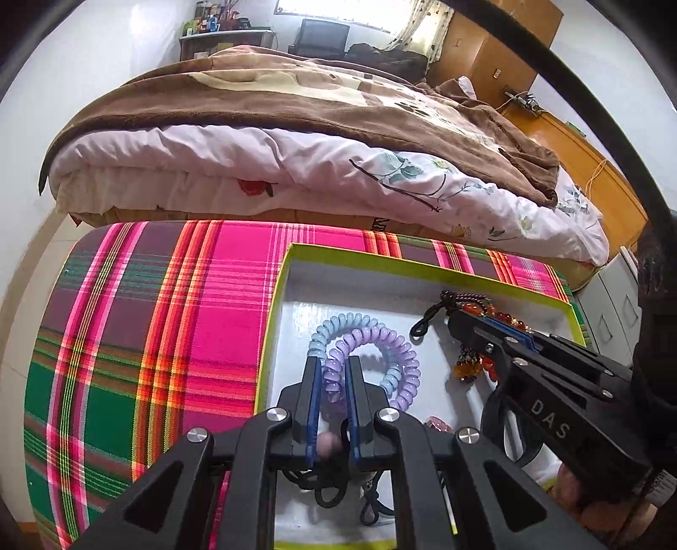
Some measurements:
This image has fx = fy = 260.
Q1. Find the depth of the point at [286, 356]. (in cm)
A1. about 13.8 centimeters

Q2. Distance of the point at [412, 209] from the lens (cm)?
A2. about 44.1 centimeters

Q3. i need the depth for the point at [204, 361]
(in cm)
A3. about 12.6 centimeters

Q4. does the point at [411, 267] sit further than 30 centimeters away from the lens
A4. no

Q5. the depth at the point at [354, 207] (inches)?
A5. about 17.5 inches

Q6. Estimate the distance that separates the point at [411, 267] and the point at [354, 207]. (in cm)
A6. about 32.2 centimeters

